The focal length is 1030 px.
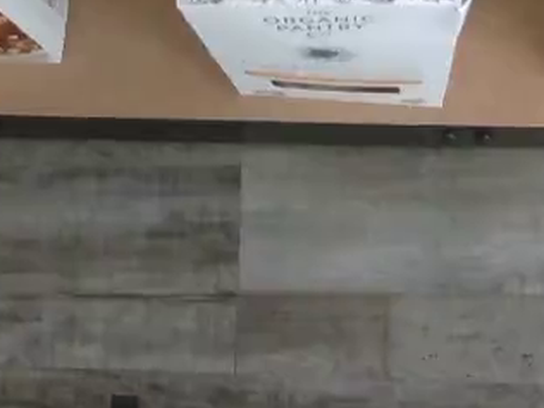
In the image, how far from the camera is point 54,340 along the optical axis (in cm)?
68.0

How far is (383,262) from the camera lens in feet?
2.168

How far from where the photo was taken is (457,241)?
0.657m

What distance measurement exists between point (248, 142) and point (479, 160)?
0.491 ft

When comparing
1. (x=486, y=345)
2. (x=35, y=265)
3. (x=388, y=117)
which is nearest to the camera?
(x=388, y=117)

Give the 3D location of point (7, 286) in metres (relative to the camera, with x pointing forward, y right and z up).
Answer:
(0.689, -0.175, -0.055)

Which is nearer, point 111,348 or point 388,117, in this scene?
point 388,117

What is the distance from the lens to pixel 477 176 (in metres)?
0.661

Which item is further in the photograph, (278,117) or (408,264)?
(408,264)

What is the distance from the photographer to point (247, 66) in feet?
1.747

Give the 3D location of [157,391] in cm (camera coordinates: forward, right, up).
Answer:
(66.8, -7.4, -12.0)

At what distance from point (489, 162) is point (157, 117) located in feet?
0.699

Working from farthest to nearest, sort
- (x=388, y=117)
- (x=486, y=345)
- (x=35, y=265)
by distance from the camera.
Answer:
(x=35, y=265)
(x=486, y=345)
(x=388, y=117)

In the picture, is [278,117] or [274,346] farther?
[274,346]

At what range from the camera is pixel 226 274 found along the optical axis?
2.205 feet

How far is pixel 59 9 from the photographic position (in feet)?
2.000

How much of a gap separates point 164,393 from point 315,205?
15.5 centimetres

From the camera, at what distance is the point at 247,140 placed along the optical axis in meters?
0.677

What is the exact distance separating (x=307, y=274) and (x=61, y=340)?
167 millimetres

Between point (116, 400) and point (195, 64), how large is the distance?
0.223m

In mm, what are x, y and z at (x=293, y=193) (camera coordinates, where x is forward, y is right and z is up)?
(674, 14, 7)

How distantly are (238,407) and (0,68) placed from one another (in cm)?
25.7

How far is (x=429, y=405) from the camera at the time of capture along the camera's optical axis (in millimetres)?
646
